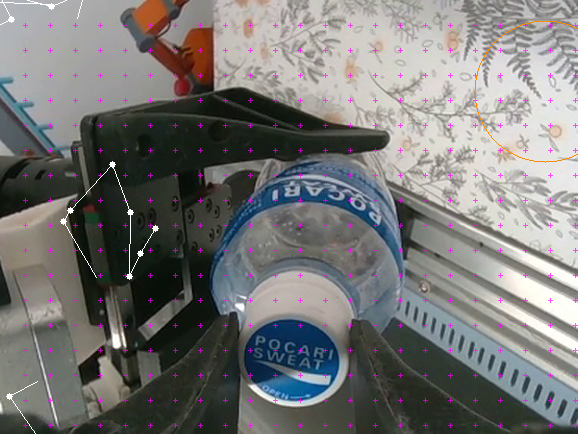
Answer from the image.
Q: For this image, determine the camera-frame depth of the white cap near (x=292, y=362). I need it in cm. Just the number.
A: 13.3
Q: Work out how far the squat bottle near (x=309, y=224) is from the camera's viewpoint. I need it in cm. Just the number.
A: 16.3
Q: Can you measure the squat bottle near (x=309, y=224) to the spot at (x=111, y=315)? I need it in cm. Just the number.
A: 9.3
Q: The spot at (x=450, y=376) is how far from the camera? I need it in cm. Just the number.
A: 50.5
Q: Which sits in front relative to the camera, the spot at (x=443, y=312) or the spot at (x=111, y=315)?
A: spot at (x=111, y=315)
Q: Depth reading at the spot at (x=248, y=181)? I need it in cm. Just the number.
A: 49.3
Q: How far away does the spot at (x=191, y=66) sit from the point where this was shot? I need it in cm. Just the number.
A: 76.9
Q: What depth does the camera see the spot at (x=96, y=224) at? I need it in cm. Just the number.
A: 19.3
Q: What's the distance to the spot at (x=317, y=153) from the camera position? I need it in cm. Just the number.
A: 22.3
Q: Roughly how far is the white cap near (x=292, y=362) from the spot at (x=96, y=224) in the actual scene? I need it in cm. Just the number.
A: 9.6
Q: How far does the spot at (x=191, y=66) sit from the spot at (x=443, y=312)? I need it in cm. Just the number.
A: 48.8
